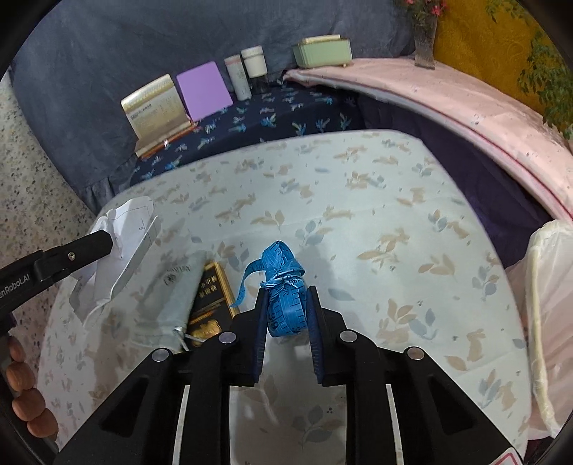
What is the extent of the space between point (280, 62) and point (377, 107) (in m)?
0.447

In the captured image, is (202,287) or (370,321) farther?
(202,287)

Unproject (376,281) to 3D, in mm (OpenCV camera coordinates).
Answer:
(66, 31, 156)

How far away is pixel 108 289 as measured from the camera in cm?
13.7

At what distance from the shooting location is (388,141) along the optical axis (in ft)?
0.911

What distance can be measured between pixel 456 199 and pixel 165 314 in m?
0.302

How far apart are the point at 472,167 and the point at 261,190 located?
47.4 cm

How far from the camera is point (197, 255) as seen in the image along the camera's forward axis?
194mm

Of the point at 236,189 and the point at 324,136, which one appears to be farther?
the point at 324,136

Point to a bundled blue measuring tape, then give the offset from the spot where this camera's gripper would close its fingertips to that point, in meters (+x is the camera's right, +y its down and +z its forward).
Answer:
(283, 283), offset (-0.004, -0.013, -0.005)

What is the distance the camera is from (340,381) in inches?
2.56

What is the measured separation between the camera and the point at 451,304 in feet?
0.415

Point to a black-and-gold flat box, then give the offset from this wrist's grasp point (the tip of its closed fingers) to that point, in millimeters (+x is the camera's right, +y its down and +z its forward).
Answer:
(211, 300), offset (-61, 11, 34)

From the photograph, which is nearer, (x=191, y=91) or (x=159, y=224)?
(x=159, y=224)

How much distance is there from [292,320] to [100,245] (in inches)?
5.60

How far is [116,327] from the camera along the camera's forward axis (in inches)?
6.88

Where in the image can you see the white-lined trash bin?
(548, 304)

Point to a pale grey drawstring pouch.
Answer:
(172, 297)

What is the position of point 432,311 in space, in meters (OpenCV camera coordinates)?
(0.103, 0.050, 0.129)

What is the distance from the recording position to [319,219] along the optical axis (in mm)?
207

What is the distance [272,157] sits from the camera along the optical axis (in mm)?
299
